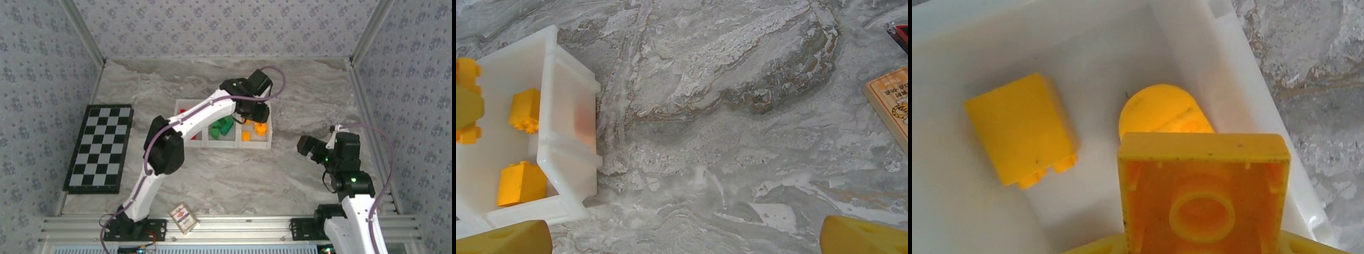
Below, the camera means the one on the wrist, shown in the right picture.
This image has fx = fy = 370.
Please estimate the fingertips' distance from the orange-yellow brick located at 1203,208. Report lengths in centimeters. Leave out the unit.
2.4

